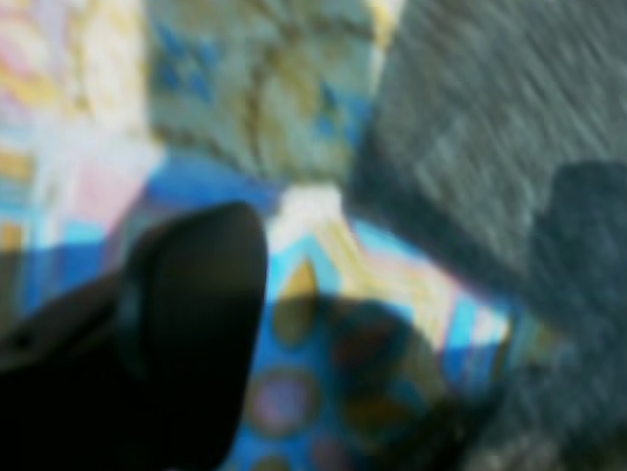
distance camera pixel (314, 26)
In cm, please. Maybe 13.8 centimeters.
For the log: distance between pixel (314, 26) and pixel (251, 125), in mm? approx 24 millimeters
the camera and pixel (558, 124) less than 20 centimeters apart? yes
